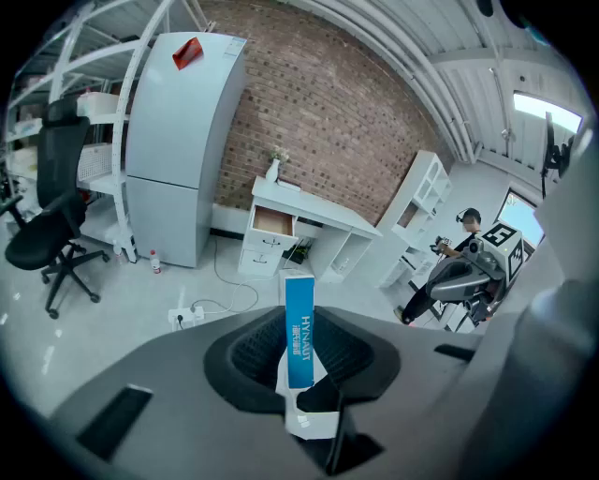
depth to the spot at pixel (345, 188)	1.716 metres
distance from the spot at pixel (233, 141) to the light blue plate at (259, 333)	can't see any light blue plate
pixel of the box	(299, 333)
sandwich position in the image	not in this picture
dist the spot at pixel (248, 192) to the spot at pixel (331, 247)	1.089 metres
